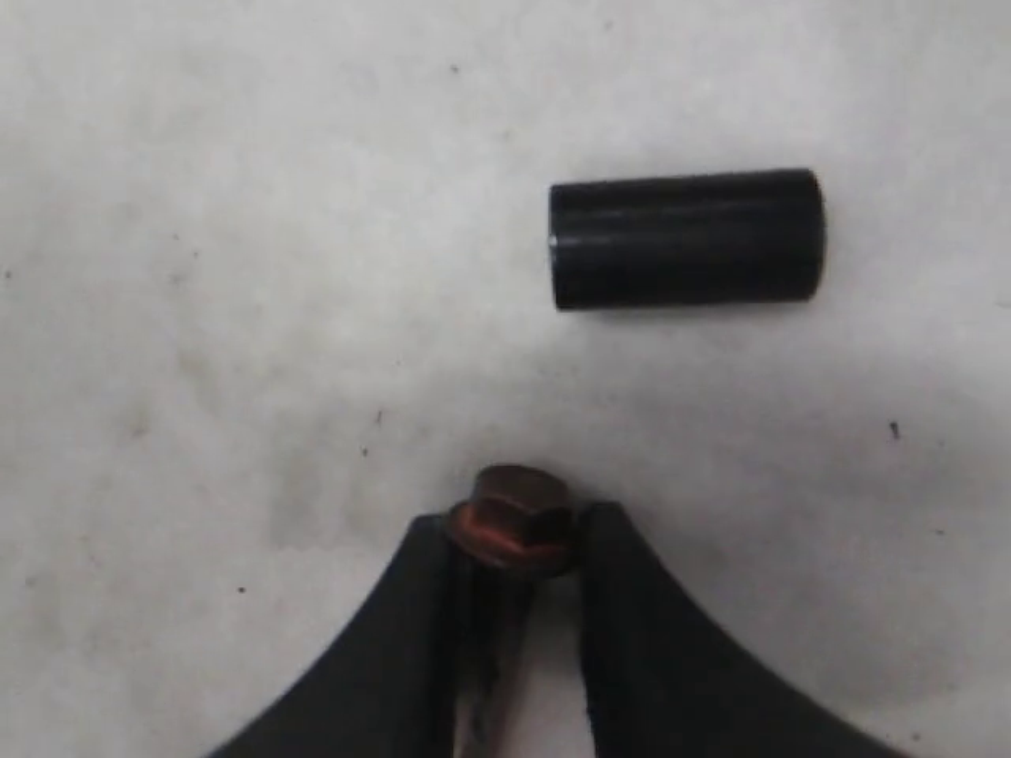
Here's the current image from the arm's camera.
At its longest, the sleeve measures roughly 3.5 cm.
The true width of the sleeve is 1.7 cm.
